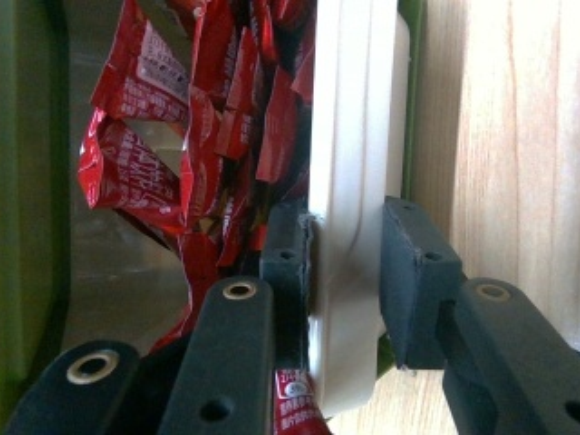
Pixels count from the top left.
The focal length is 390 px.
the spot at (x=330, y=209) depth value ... 9.1 cm
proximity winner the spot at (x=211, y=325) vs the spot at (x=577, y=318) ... The spot at (x=211, y=325)
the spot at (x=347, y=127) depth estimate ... 9.0 cm
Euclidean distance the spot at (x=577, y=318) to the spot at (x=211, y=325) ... 9.2 cm
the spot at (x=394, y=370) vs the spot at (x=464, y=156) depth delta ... 3.2 cm
